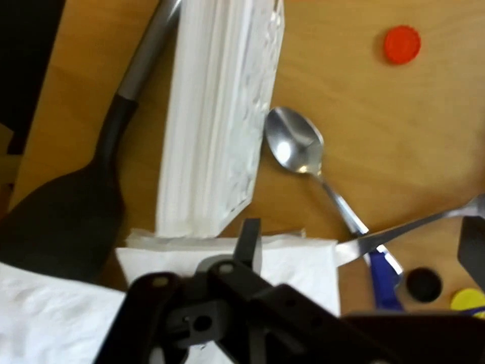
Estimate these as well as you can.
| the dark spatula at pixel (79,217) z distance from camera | 31 centimeters |
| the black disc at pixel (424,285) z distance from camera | 34 centimeters |
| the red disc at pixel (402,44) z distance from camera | 33 centimeters |
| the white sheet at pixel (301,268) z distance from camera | 26 centimeters |
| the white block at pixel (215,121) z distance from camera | 17 centimeters |
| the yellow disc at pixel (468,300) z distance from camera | 34 centimeters |
